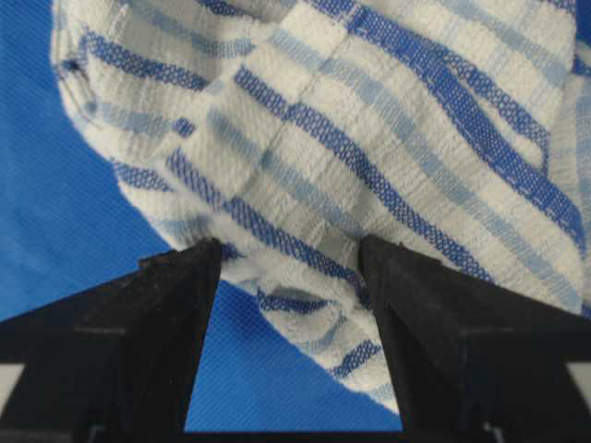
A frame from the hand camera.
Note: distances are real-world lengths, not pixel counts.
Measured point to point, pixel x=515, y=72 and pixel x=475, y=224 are 4 centimetres apart.
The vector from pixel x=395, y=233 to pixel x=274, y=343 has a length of 5 centimetres.
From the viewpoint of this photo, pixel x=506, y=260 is 16 centimetres away.
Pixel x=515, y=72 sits 16 centimetres from the camera.
